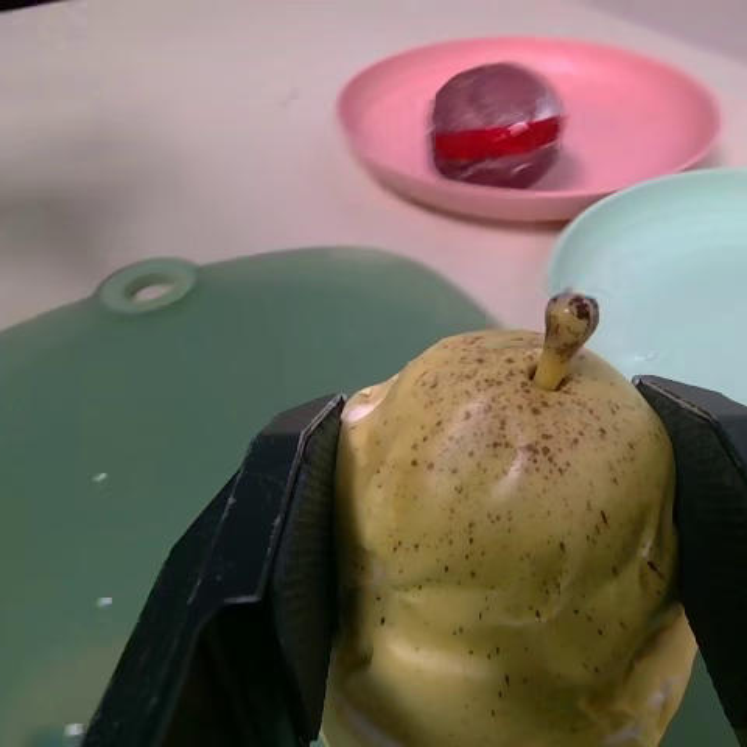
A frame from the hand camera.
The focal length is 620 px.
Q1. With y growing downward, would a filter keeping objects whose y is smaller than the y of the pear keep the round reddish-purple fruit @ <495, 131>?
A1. yes

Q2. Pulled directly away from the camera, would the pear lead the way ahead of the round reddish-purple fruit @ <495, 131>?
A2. no

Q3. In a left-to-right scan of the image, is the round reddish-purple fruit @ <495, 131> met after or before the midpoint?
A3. after

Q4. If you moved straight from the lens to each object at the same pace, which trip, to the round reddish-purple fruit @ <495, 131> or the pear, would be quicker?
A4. the pear

